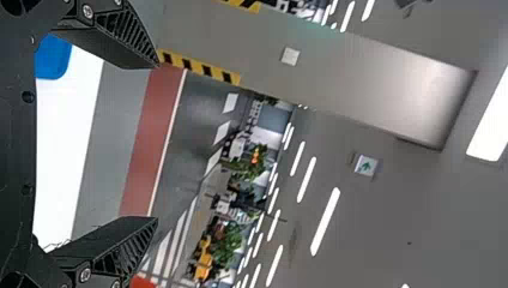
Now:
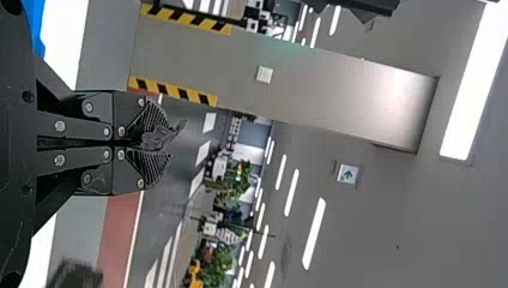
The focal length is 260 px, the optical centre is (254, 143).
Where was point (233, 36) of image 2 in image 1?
[261, 14]
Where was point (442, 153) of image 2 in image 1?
[470, 152]
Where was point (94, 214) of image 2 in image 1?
[116, 178]
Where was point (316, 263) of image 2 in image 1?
[324, 250]
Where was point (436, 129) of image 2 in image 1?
[467, 126]
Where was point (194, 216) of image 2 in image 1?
[209, 193]
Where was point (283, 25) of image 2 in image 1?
[314, 8]
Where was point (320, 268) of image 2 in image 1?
[327, 255]
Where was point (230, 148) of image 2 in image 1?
[249, 130]
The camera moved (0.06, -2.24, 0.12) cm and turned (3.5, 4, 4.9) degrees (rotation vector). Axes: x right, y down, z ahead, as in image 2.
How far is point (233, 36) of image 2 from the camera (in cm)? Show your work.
Same point in image 1: (261, 14)
Lens distortion: small
Corrected for the turn = (261, 14) rotated by (-3.5, -4, -4.9) degrees = (233, 34)
Shift in y = 34 - 36 = -2 px, too small to triangulate
Estimated depth ≈ 222.9 cm
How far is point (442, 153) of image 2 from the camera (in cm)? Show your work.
Same point in image 1: (470, 152)
Lens distortion: small
Corrected for the turn = (470, 152) rotated by (-3.5, -4, -4.9) degrees = (442, 150)
Shift in y = 150 - 153 = -3 px, too small to triangulate
Estimated depth ≈ 201.7 cm
